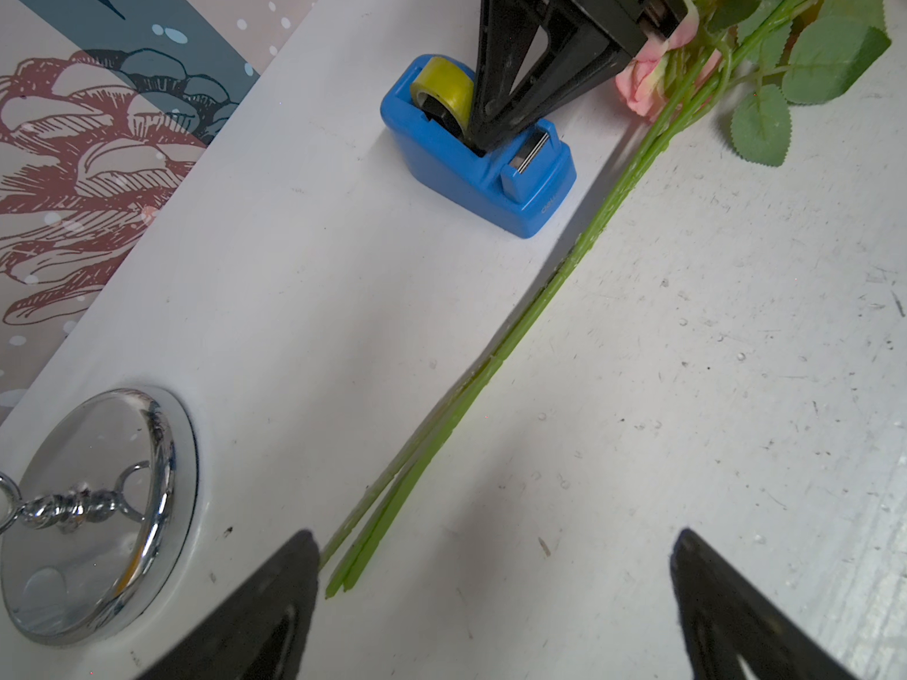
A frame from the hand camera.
I need to center on the blue plastic tape dispenser at x=448, y=167. Shift left or right?
a. right b. left

b. left

how far in front of the tool tip is the blue plastic tape dispenser at x=448, y=167, along the approach
a. 0.325 m b. 0.178 m

b. 0.178 m

